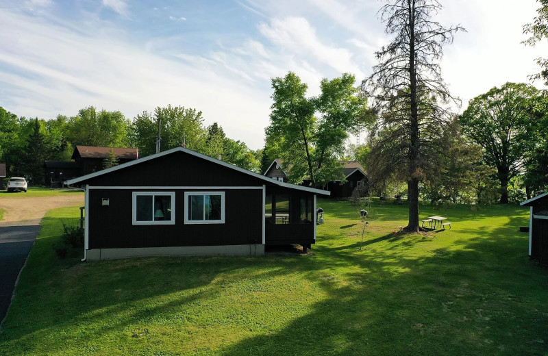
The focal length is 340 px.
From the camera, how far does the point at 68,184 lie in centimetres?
1252

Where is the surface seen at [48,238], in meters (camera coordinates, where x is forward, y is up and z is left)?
(17.59, -3.12, 11.62)

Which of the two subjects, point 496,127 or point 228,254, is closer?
point 228,254

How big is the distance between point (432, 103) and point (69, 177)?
51114 millimetres

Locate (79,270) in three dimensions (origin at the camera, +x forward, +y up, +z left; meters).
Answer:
(12.10, -3.29, 6.88)

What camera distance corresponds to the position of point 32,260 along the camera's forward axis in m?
14.0

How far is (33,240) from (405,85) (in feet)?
71.9

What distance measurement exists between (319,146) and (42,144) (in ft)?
157

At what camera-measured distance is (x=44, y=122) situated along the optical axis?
72000mm

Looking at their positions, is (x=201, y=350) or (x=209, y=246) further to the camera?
(x=209, y=246)

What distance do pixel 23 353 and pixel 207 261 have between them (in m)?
6.75

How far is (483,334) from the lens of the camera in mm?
8203

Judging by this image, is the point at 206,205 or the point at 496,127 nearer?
the point at 206,205

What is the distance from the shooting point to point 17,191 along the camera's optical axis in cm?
4109

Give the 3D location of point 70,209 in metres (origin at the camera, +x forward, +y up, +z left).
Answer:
(28.34, -2.64, 16.90)

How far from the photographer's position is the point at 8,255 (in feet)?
48.4

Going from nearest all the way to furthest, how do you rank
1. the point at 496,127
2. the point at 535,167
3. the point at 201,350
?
the point at 201,350 < the point at 535,167 < the point at 496,127

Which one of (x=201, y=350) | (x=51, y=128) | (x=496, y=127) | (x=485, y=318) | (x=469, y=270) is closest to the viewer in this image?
(x=201, y=350)

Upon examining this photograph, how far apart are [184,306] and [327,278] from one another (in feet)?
16.6

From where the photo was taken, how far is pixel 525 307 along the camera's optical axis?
9812mm

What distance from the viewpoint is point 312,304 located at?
31.8 ft

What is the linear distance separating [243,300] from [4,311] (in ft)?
21.3

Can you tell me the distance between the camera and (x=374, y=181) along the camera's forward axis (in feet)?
65.1
